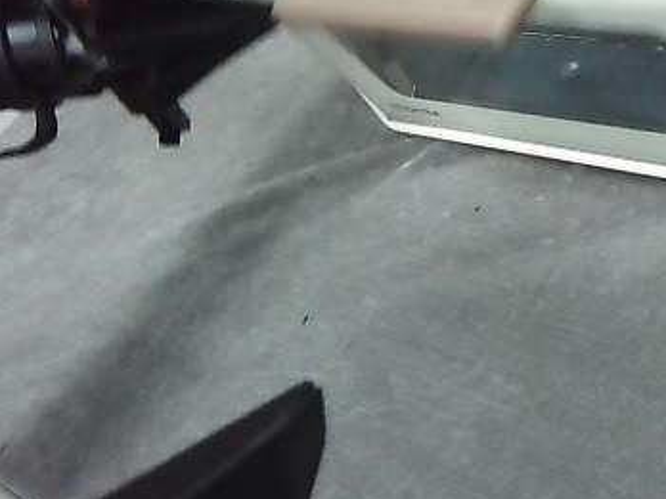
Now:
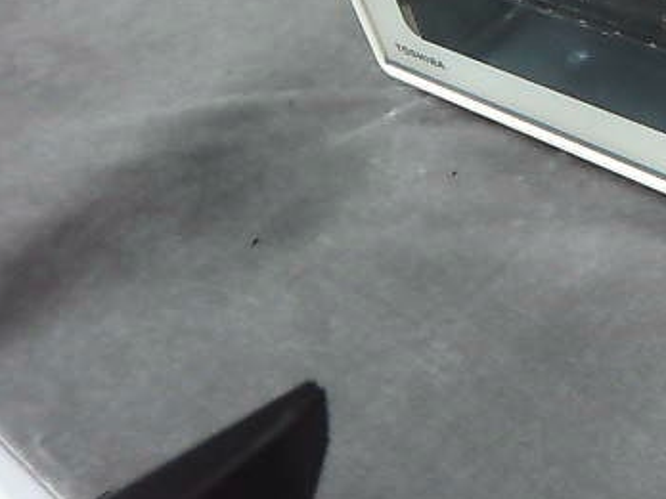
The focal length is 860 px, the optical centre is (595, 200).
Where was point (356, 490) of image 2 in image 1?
out of view
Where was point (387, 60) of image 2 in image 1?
[389, 118]
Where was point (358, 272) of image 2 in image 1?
[407, 326]
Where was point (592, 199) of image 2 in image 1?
[614, 202]
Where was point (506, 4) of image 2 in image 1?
hidden
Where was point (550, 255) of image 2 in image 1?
[584, 266]
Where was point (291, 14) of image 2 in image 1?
[295, 93]
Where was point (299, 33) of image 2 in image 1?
[306, 110]
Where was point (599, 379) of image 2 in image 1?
[657, 377]
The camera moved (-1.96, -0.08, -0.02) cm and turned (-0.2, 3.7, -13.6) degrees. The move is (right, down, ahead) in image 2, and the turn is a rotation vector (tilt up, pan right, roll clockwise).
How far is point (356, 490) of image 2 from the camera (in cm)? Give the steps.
In image 1: out of view, so can't triangulate
Depth by eye ≈ 39.9 cm
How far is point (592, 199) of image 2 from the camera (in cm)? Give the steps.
In image 1: (614, 202)
Lens distortion: small
With the camera's turn undone = (614, 202) rotated by (0.2, -3.7, 13.6) degrees = (558, 197)
Parallax in x = 558 - 592 = -34 px
Pixels from centre = 558 - 595 = -37 px
Depth = (focal length * move right - pixels from centre * move ahead) / parallax = (860 * (-1.96) - (-37) * (-0.02)) / (-34) = (-1685.6 - 0.74) / (-34) = -1686.34 / (-34) = 49.6 cm
